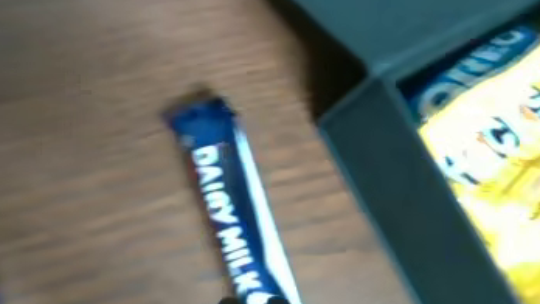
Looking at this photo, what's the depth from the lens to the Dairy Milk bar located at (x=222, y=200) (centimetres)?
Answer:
roughly 24.6 centimetres
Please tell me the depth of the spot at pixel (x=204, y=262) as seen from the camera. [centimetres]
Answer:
roughly 26.3 centimetres
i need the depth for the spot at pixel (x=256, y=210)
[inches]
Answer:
roughly 9.9 inches
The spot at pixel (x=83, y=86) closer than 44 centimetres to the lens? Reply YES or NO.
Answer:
YES
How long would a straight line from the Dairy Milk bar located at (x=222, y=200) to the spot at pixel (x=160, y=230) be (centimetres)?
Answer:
roughly 4.1 centimetres
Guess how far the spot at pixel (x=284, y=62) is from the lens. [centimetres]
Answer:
roughly 30.1 centimetres
